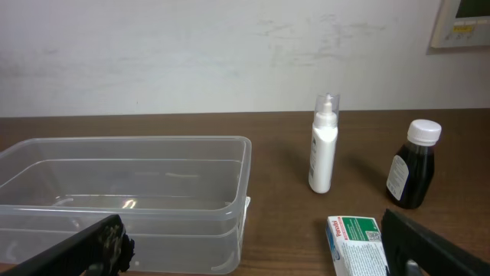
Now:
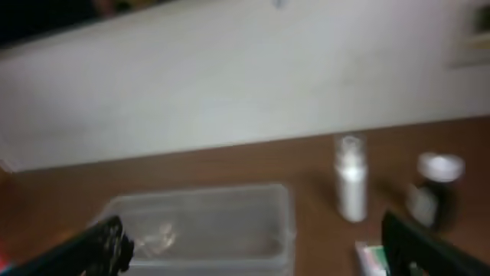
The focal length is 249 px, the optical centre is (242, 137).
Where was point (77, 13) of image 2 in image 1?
out of view
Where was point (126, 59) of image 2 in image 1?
out of view
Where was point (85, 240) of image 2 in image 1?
on the gripper
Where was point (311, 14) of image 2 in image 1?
out of view
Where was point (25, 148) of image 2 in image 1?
out of view
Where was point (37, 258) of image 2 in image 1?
on the gripper
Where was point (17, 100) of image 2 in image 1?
out of view
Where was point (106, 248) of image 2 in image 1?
on the gripper
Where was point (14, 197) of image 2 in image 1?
out of view
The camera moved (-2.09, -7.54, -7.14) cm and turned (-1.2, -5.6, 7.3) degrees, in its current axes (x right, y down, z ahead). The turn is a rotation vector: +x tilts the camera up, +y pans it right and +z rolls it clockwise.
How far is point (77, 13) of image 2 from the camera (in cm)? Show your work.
Same point in image 1: out of view, so can't triangulate
Depth by eye ≈ 56.7 cm
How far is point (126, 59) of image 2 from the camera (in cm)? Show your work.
Same point in image 1: out of view, so can't triangulate
Depth by eye ≈ 64.3 cm
